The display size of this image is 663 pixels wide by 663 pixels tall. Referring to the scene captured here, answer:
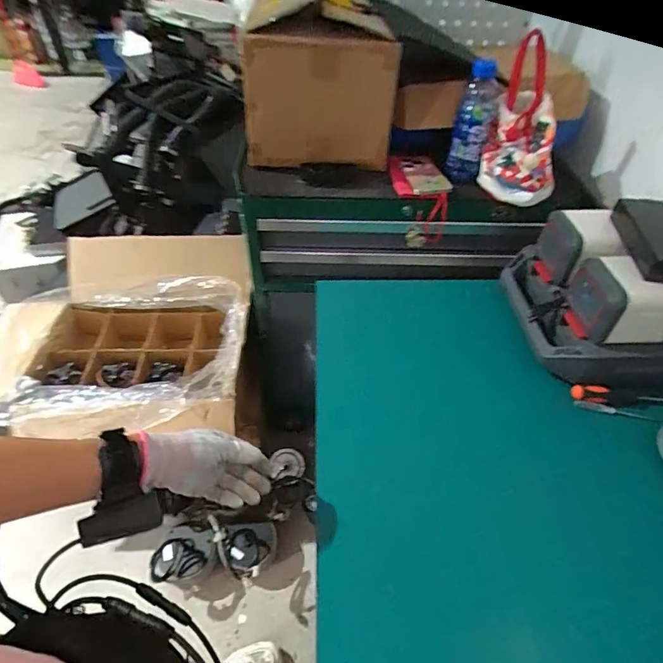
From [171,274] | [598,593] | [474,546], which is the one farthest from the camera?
[171,274]

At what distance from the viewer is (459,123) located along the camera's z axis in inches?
34.28

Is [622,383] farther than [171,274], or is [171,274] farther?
[171,274]

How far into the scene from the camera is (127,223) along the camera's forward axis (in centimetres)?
171.0

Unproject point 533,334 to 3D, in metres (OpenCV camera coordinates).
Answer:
(0.334, 0.005, 0.724)

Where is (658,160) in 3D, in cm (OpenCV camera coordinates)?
(61.7, -32.3, 82.6)

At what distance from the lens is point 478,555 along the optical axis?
2.423ft

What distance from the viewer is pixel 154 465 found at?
44.7 centimetres

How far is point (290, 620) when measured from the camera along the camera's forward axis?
1110 mm

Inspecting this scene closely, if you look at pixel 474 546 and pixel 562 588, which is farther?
pixel 474 546

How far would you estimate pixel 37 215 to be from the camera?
71.37 inches

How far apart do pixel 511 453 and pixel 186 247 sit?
1.01m

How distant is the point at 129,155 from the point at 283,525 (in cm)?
135.7

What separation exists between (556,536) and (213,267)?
3.468 feet

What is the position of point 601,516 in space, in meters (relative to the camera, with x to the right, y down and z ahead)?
(0.402, 0.276, 0.653)

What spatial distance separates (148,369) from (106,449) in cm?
84.1

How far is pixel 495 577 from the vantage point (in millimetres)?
708

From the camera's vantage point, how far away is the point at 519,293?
0.85m

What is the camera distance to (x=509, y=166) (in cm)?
84.4

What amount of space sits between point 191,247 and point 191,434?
3.009 feet

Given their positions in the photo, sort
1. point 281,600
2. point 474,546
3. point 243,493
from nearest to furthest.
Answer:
point 243,493, point 474,546, point 281,600

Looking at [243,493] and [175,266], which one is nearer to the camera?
[243,493]

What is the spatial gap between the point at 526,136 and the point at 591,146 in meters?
0.27
